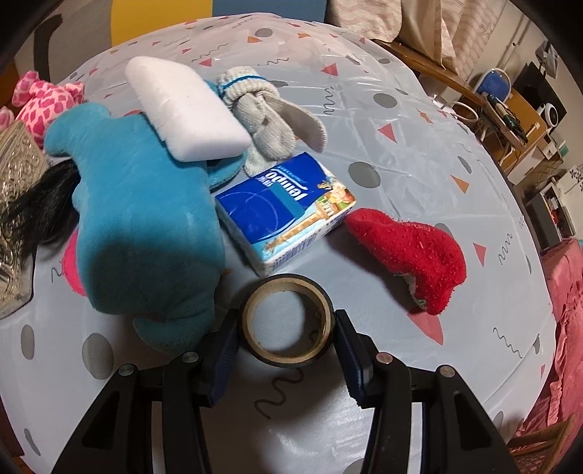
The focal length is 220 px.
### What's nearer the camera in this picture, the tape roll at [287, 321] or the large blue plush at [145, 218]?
the large blue plush

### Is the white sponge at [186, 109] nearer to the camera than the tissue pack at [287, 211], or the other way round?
the white sponge

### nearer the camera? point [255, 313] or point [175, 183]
point [175, 183]

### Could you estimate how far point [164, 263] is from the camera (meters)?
about 0.088 m

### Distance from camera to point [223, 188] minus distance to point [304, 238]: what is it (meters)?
about 0.031 m

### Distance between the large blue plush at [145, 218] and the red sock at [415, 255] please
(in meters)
about 0.140 m

